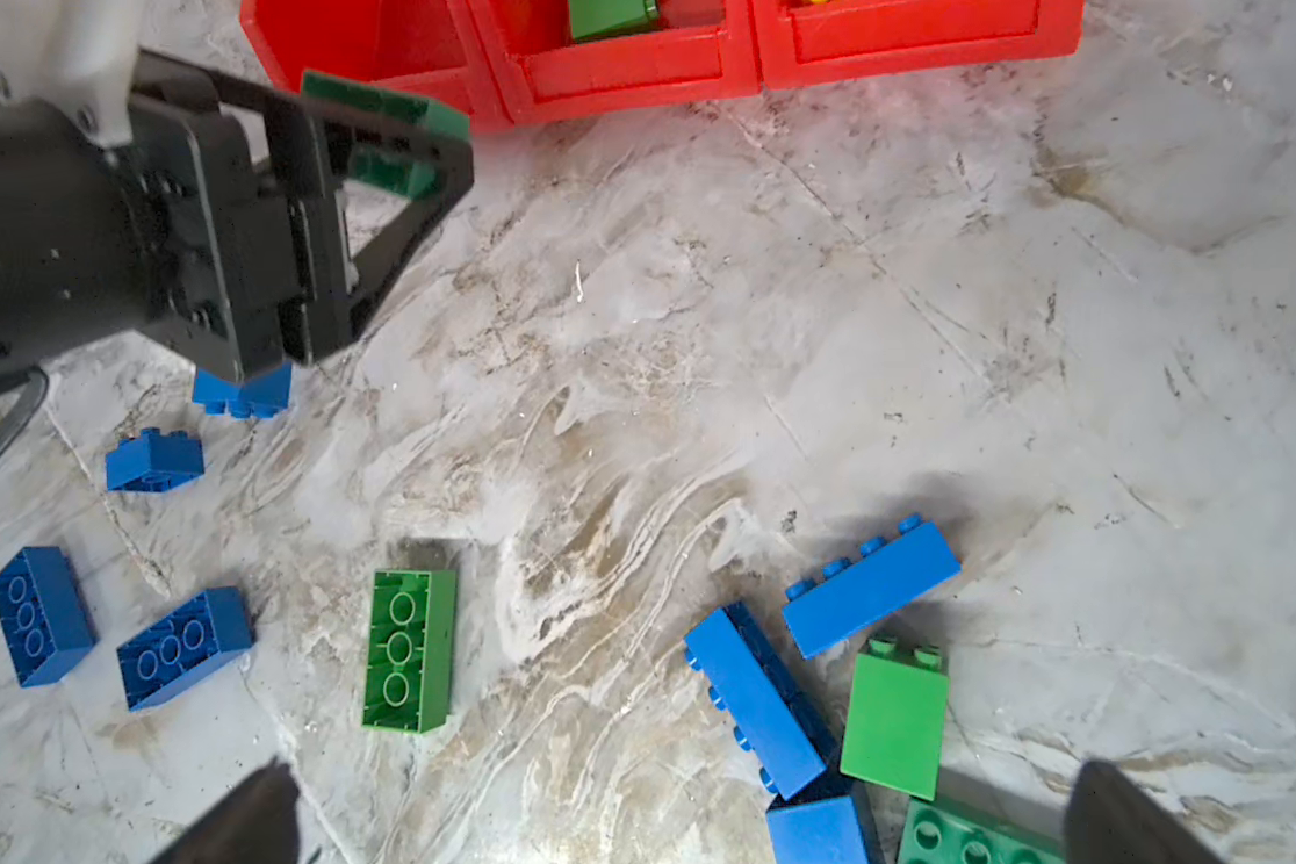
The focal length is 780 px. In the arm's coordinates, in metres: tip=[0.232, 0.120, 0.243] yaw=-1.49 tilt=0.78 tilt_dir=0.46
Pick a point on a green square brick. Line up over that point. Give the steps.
Green square brick: at (898, 705)
Going straight down, the gripper lands at: (871, 648)
Gap right in the image ≈ 0.008 m
Gap up in the image ≈ -0.018 m
Image right, in the arm's axes = (cos(yaw), sin(yaw)) = (cos(-1.49), sin(-1.49)) = (0.081, -0.997)
Image up, in the arm's axes = (-sin(yaw), cos(yaw)) = (0.997, 0.081)
Move = gap right × image right + gap up × image up = 0.008 × (0.081, -0.997) + (-0.018) × (0.997, 0.081) = (-0.017, -0.009) m
Target = tip + move = (0.232, 0.120) + (-0.017, -0.009) = (0.215, 0.111) m
Distance to move = √((-0.017)² + (-0.009)²) = 0.019 m
Lined up to begin with (within 0.02 m)? 0.019 < 0.02, so yes
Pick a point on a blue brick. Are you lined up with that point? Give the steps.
Blue brick: at (866, 589)
Going straight down, the gripper lands at: (871, 648)
Gap right in the image ≈ 0.000 m
Gap up in the image ≈ 0.019 m
Image right, in the arm's axes = (cos(yaw), sin(yaw)) = (cos(-1.49), sin(-1.49)) = (0.081, -0.997)
Image up, in the arm's axes = (-sin(yaw), cos(yaw)) = (0.997, 0.081)
Move = gap right × image right + gap up × image up = 0.000 × (0.081, -0.997) + 0.019 × (0.997, 0.081) = (0.019, 0.002) m
Target = tip + move = (0.232, 0.120) + (0.019, 0.002) = (0.251, 0.122) m
Distance to move = √(0.019² + 0.002²) = 0.019 m
Lined up (within 0.02 m)? 0.019 < 0.02, so yes
